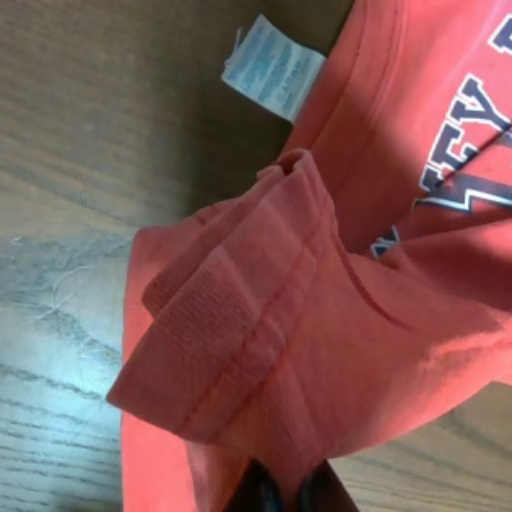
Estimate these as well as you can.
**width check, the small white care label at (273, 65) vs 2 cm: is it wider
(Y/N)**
Y

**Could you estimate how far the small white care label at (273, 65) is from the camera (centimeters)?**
23.7 cm

